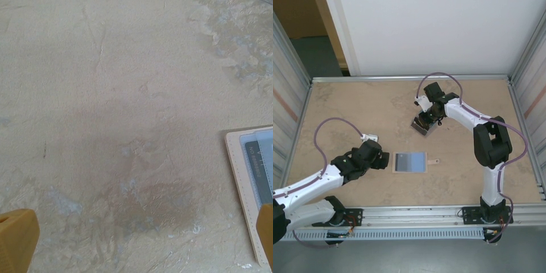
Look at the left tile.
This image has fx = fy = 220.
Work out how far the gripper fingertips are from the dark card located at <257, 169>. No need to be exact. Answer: 13 centimeters
